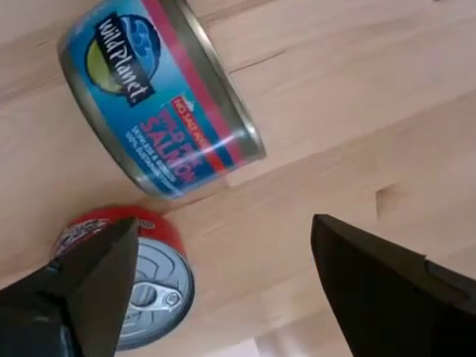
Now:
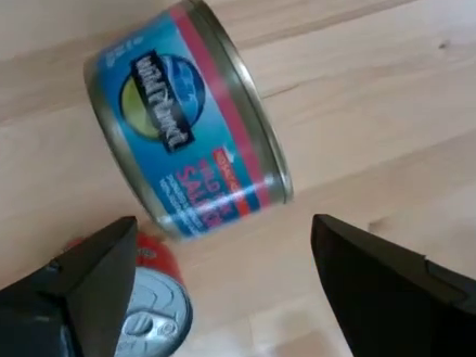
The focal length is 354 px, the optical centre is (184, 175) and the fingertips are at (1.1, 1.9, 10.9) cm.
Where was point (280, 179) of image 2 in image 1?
[247, 130]
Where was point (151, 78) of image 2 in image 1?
[112, 38]
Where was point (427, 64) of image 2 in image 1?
[423, 20]
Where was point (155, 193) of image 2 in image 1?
[124, 148]
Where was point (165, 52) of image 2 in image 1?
[124, 13]
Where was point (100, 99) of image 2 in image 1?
[69, 64]
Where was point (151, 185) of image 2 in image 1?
[119, 139]
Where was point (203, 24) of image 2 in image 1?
out of view
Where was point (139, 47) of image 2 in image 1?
[102, 12]
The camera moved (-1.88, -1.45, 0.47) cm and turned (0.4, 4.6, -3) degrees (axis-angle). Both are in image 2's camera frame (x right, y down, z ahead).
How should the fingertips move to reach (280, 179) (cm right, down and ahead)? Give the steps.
Same point in image 1: (247, 130)
Lens distortion: small
Corrected for the turn = (247, 130) rotated by (-0.4, -4.6, 3) degrees = (220, 136)
Parallax in x = 220 - 280 = -60 px
Pixels from centre = 220 - 184 = 36 px
Depth = (focal length · move right - pixels from centre · move ahead) / parallax = (354 · (-1.88) - 36 · 0.47) / (-60) = (-665.52 - 16.92) / (-60) = -682.44 / (-60) = 11.4 cm
Right of the camera = (x - centre x) · depth / focal length = (280 - 184) · 11.4 / 354 = 3.1 cm
Down from the camera = (y - centre y) · depth / focal length = (179 - 175) · 11.4 / 354 = 0.1 cm
From the fingertips = (right, down, depth) - fingertips = (3.1, 0.1, 11.4) - (1.1, 1.9, 10.9) = (2.0, -1.8, 0.5) cm
Between the fingers? maybe
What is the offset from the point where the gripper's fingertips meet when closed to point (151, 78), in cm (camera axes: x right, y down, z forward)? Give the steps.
Same point in image 1: (112, 38)
Lens distortion: small
Corrected for the turn = (112, 38) rotated by (-0.4, -4.6, 3) degrees = (90, 34)
Parallax in x = 90 - 151 = -61 px
Pixels from centre = 90 - 184 = -94 px
Depth = (focal length · move right - pixels from centre · move ahead) / parallax = (354 · (-1.88) - (-94) · 0.47) / (-61) = (-665.52 - (-44.18)) / (-61) = -621.34 / (-61) = 10.2 cm
Right of the camera = (x - centre x) · depth / focal length = (151 - 184) · 10.2 / 354 = -1.0 cm
Down from the camera = (y - centre y) · depth / focal length = (78 - 175) · 10.2 / 354 = -2.8 cm
From the fingertips = (right, down, depth) - fingertips = (-1.0, -2.8, 10.2) - (1.1, 1.9, 10.9) = (-2.1, -4.7, -0.7) cm
Between the fingers? no
